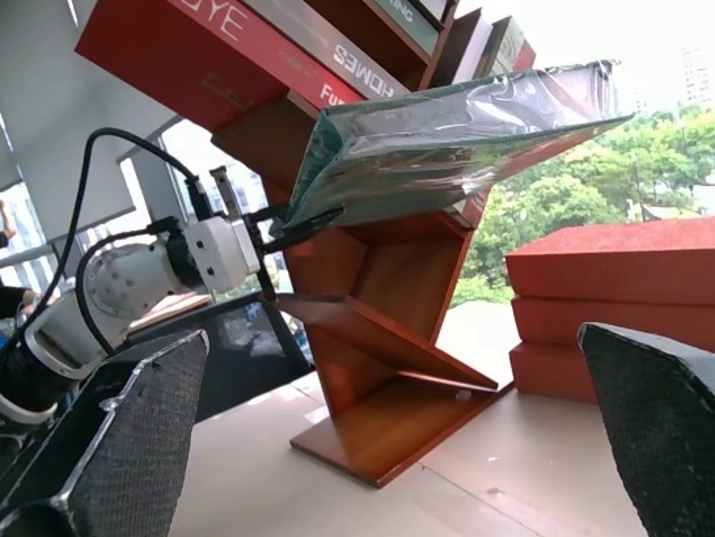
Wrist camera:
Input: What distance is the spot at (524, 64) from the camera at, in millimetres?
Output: Around 546 millimetres
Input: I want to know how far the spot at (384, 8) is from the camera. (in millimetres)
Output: Around 470 millimetres
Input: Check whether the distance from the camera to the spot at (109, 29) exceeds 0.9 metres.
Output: No
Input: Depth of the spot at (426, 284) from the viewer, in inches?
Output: Around 21.0 inches
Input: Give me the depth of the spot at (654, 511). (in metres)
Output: Around 0.076 metres
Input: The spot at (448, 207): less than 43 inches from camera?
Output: Yes
